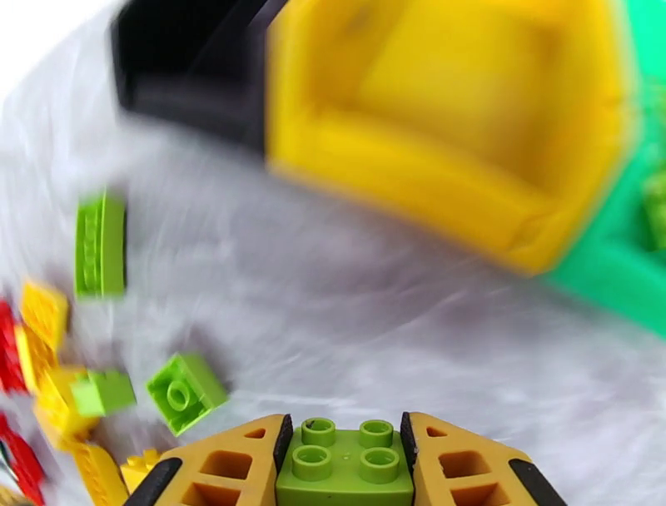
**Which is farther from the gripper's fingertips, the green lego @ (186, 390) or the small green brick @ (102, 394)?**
The small green brick.

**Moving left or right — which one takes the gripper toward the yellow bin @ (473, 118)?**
Right.

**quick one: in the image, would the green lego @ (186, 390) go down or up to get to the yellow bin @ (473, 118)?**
Up.

